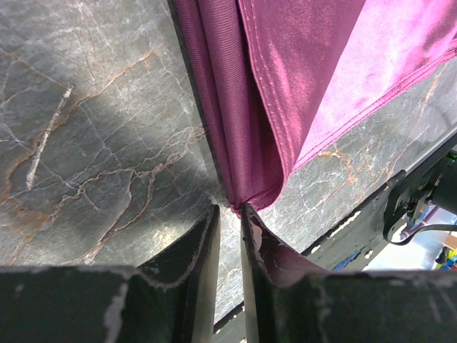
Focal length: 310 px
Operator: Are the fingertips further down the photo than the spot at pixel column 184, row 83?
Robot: Yes.
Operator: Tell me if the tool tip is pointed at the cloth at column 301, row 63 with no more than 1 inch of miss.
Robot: No.
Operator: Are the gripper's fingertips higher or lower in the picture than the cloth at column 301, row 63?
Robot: Lower.
